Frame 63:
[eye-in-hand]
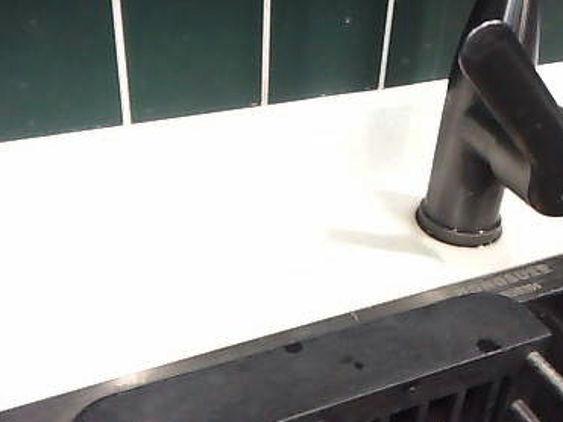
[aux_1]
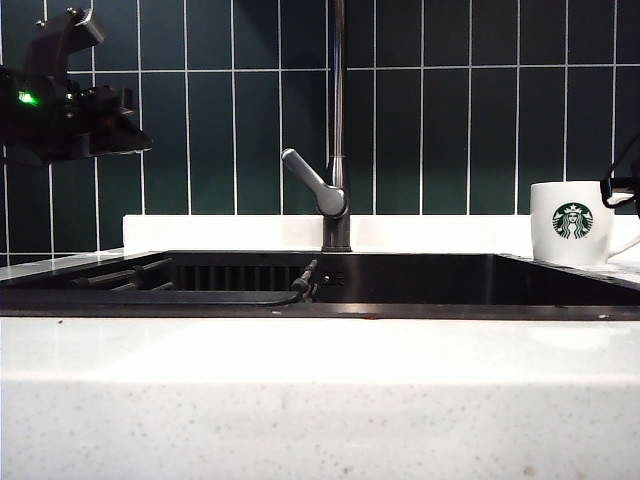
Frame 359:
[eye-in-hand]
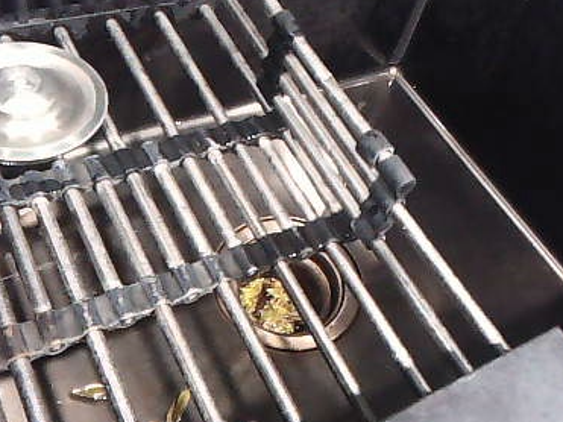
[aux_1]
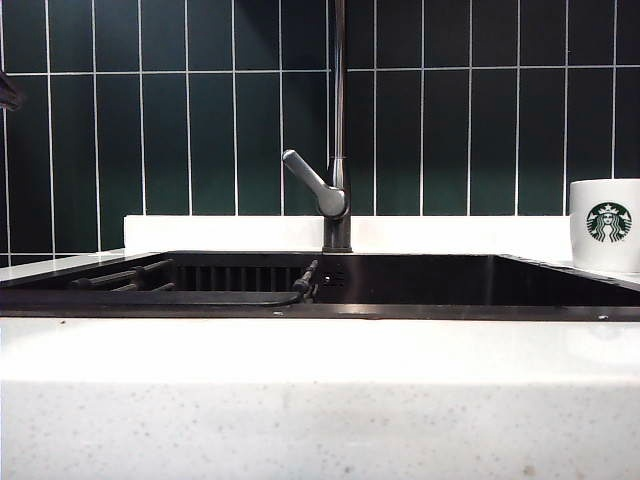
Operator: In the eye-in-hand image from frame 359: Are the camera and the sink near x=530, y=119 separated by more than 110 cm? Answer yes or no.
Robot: no
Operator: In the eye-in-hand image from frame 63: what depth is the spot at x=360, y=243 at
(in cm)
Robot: 37.5 cm
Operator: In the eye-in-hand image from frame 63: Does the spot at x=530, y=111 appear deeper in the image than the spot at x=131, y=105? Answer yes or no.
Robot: no
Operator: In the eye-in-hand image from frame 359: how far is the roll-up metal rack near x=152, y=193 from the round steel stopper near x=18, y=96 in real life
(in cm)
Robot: 8.4 cm
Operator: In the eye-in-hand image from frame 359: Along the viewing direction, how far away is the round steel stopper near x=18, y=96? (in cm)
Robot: 36.0 cm
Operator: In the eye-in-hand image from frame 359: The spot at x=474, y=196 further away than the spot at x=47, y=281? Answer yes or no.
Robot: yes
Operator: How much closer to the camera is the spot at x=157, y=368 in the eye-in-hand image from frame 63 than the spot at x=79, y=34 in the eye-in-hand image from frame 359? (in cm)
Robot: 13.7 cm
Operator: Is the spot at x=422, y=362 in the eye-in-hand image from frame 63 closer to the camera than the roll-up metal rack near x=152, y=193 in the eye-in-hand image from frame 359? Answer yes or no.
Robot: yes
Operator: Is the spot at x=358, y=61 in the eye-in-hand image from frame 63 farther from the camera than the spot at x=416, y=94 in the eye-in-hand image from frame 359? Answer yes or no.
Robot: no
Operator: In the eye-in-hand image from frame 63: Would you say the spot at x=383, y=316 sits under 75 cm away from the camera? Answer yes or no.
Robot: yes
